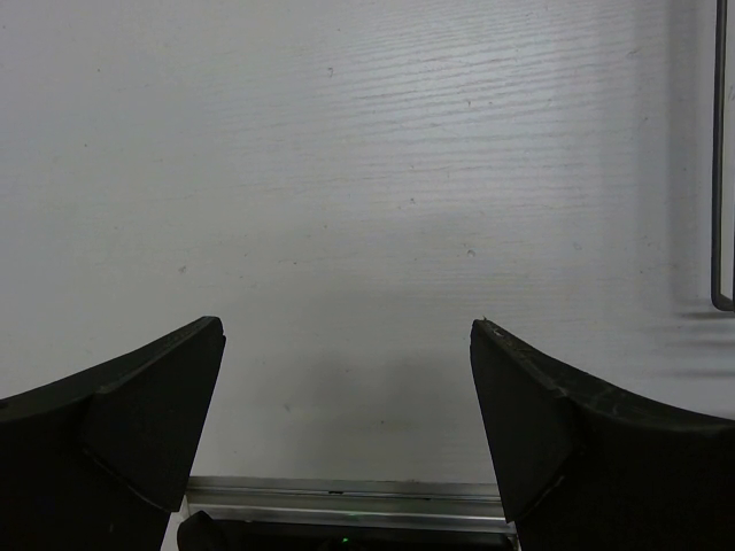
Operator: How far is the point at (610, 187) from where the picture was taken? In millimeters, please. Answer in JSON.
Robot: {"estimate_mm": 224}
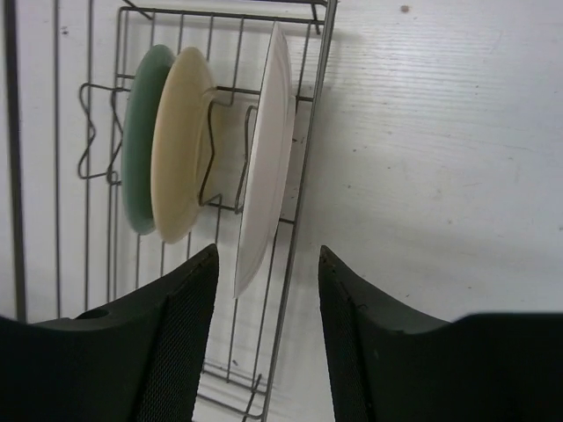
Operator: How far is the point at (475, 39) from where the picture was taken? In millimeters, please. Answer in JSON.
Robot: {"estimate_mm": 268}
